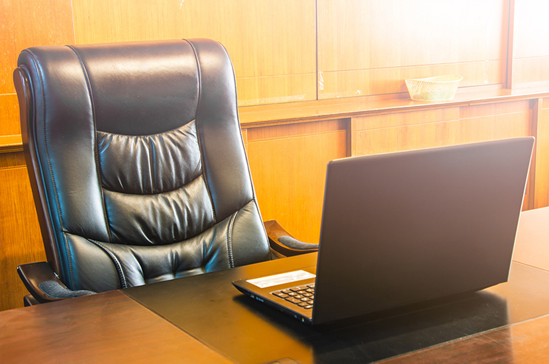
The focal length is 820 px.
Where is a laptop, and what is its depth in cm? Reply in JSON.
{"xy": [407, 229], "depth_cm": 133.9}
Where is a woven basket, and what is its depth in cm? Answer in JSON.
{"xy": [433, 88], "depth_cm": 341.3}
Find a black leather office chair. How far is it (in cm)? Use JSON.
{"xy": [136, 166], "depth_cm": 191.6}
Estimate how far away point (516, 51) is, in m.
3.985
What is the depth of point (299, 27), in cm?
331.4
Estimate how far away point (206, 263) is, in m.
1.954
